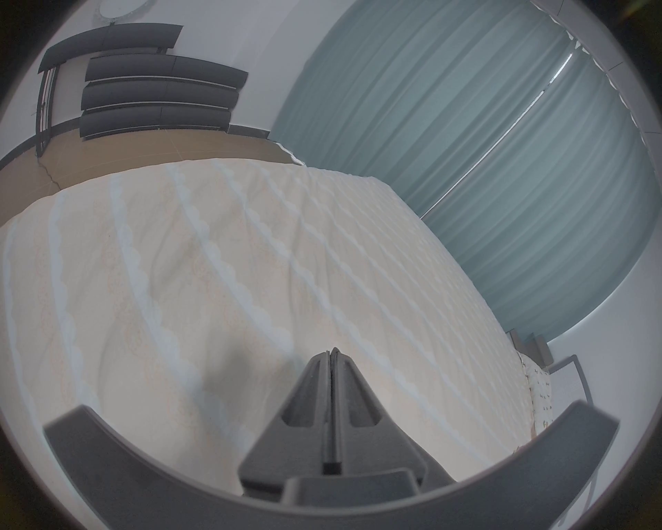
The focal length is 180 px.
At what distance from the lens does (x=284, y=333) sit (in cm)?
15.2

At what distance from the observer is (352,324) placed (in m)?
0.204

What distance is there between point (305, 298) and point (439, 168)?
1.328 m

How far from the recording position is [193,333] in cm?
10.9

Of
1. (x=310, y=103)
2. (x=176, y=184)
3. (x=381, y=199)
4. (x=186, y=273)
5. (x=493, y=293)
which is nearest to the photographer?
(x=186, y=273)

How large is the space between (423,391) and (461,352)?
206 millimetres

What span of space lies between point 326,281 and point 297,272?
0.131ft

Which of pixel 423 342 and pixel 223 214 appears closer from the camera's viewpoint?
pixel 223 214

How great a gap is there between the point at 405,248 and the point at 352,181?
0.300 metres

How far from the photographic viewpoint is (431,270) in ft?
1.646

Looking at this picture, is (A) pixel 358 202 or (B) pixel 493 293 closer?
(A) pixel 358 202

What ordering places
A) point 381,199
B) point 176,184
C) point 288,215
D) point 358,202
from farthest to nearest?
point 381,199 → point 358,202 → point 288,215 → point 176,184

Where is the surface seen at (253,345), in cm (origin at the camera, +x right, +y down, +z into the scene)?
(-6.2, 6.6, 13.1)

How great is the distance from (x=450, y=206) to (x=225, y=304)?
4.545 feet

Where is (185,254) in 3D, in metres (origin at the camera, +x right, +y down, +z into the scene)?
(-0.133, -0.009, 0.137)

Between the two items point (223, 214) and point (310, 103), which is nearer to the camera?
point (223, 214)

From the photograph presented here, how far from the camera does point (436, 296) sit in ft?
1.316

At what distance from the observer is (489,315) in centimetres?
74.3

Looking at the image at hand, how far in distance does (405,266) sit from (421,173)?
1.065 m

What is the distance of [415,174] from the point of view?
1121mm

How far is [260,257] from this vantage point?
18.7cm

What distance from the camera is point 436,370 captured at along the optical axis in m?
0.236

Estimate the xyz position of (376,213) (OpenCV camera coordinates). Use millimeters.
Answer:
(138, -151, 509)
